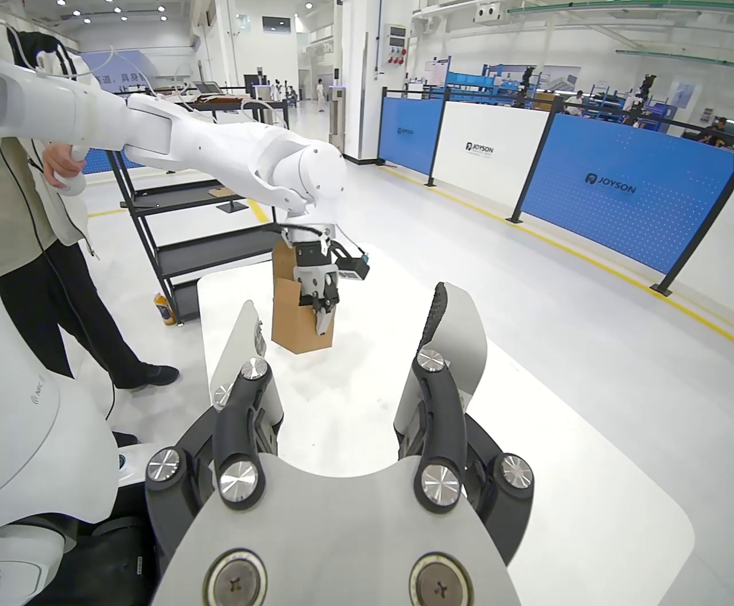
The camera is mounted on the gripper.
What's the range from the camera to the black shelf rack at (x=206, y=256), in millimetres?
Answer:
1485 millimetres
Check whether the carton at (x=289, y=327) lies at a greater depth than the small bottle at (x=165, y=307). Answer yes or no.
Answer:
no
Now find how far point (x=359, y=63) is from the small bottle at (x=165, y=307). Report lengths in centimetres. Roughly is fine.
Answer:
392 centimetres
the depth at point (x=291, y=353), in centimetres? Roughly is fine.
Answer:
59 centimetres
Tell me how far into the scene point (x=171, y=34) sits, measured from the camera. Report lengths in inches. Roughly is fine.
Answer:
163 inches
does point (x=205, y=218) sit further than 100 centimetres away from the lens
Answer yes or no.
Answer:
yes
